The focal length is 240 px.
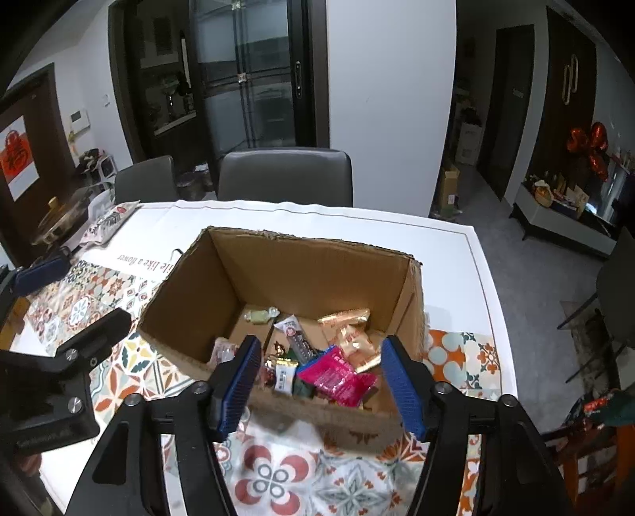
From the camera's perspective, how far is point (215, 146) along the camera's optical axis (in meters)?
1.374

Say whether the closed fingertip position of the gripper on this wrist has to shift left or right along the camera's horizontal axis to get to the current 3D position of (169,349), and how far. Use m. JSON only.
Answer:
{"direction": "left", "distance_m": 0.121}

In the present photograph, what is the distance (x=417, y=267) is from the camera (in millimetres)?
210

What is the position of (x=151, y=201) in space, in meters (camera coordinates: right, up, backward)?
(-0.637, 0.269, -0.727)

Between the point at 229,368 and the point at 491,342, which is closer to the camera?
the point at 229,368

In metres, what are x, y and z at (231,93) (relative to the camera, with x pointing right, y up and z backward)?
(-0.526, 1.064, -1.083)

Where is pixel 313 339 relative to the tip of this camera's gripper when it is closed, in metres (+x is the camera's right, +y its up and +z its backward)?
(-0.012, -0.052, -0.190)

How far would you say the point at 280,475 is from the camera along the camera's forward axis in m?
0.205

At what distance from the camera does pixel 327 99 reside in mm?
974

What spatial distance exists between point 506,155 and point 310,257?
2852 mm

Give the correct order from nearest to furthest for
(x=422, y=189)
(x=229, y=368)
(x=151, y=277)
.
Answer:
(x=229, y=368) → (x=151, y=277) → (x=422, y=189)

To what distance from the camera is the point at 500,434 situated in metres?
0.050

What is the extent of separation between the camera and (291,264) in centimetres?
26.6

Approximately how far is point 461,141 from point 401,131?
2.322 metres

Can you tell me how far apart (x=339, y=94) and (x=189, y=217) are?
0.916m

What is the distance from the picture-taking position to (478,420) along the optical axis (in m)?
0.061

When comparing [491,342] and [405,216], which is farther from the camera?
[405,216]

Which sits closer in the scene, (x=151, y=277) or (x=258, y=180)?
(x=151, y=277)

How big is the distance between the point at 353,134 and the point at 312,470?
50.95 inches

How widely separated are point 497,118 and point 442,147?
81.48 inches

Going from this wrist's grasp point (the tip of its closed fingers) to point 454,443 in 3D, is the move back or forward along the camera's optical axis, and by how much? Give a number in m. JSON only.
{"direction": "back", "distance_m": 0.078}

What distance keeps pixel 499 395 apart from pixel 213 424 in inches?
14.23

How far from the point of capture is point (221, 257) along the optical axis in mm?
289

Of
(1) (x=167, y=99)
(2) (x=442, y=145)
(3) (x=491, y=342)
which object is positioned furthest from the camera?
(1) (x=167, y=99)

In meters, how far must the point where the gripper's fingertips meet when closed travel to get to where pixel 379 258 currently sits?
0.124

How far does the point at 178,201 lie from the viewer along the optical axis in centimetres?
63.7

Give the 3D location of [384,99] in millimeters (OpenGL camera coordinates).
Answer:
(300, 826, -919)
